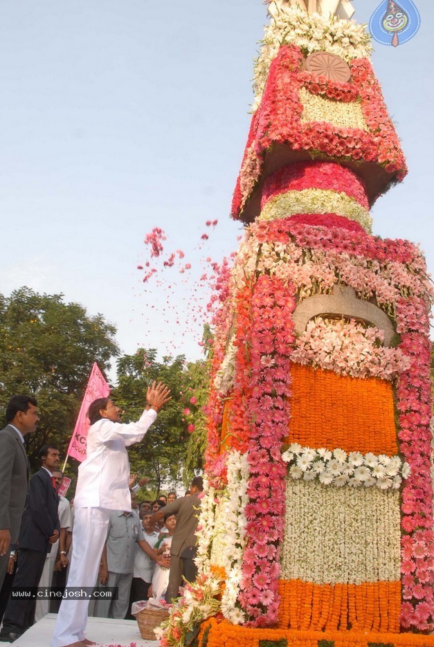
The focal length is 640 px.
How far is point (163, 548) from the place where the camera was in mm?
9237

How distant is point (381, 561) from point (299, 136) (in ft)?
14.5

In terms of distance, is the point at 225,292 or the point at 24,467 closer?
the point at 24,467

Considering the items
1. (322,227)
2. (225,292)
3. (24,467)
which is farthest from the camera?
(225,292)

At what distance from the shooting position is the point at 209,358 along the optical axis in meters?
8.88

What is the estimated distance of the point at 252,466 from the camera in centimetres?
583

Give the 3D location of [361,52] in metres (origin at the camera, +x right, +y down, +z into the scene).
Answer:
(1.79, -3.35, 7.88)

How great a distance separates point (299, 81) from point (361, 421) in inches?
156

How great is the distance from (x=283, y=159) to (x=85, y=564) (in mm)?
4859

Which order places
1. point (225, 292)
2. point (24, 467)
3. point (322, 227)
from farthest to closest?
point (225, 292), point (322, 227), point (24, 467)

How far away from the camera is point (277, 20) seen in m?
7.97

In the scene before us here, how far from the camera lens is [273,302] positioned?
6.26 metres

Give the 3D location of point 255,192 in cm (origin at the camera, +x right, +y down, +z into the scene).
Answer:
(49, -169, 821)

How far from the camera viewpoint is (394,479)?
238 inches

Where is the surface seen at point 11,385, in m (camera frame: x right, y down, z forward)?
(-7.33, 2.22, 22.81)

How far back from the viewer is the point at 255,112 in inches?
322

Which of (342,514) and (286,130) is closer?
(342,514)

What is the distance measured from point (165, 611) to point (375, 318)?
3.85 m

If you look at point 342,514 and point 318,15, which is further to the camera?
point 318,15

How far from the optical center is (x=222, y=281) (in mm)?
8127

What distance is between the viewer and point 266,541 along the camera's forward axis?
223 inches

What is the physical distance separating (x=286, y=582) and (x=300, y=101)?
16.7 ft

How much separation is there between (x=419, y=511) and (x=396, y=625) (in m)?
1.02
